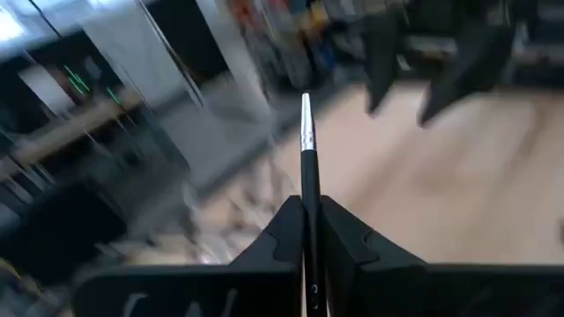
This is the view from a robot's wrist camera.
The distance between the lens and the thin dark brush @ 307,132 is 0.11 meters.
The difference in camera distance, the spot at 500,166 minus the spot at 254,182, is -0.18 meters.
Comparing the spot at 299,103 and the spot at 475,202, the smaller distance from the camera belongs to the spot at 475,202.
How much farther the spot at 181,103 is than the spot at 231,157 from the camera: 1.79 meters.
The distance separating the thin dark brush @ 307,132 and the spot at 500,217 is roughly 0.29 meters.
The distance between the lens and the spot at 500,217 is 0.29 meters.
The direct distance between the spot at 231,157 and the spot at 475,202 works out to 2.43 meters.
